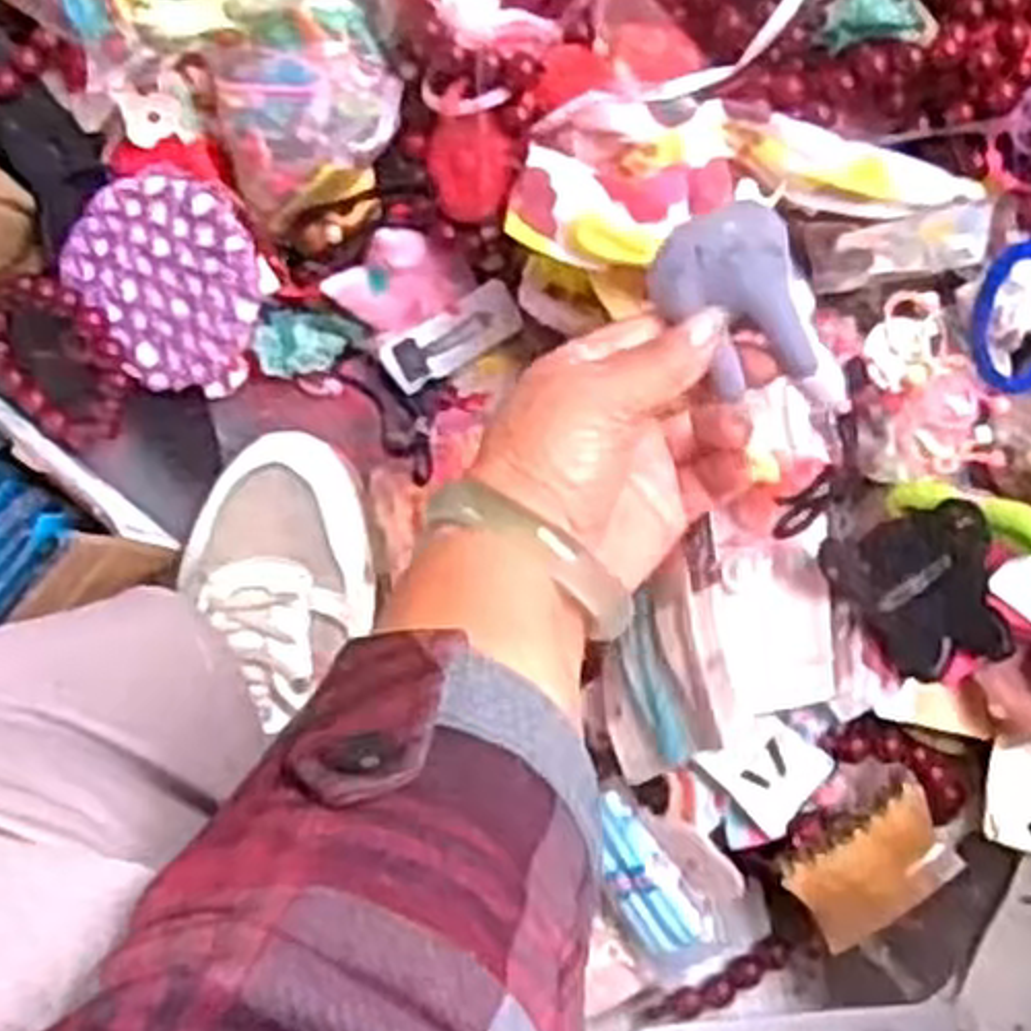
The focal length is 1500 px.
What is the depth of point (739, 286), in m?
0.49
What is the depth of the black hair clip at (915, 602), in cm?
58.8
